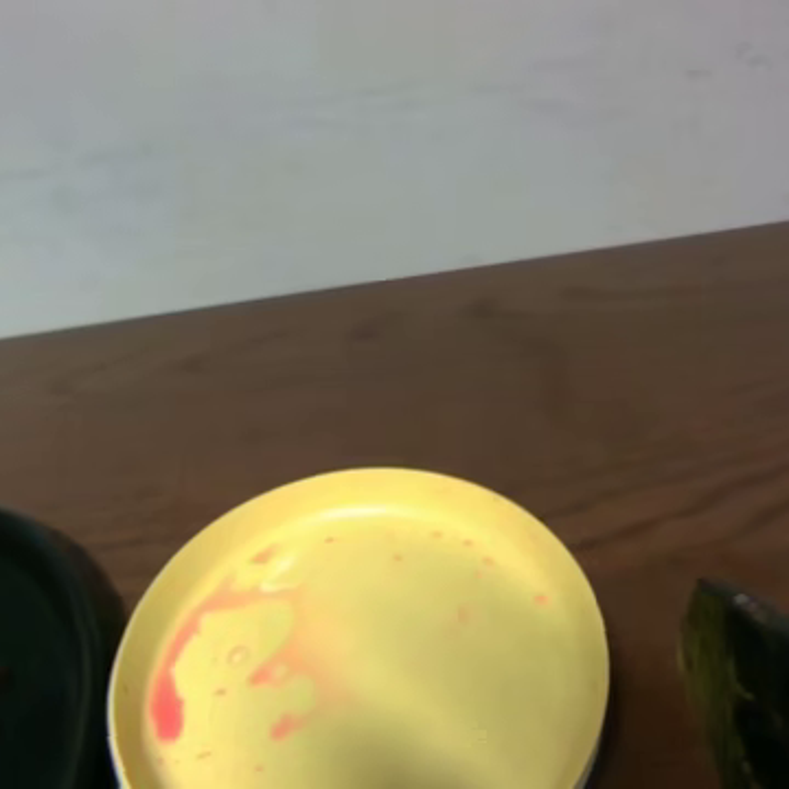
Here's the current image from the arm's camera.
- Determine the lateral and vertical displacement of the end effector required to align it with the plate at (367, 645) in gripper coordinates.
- 2.2 cm right; 14.2 cm down
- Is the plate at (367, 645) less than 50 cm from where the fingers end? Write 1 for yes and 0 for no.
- 1
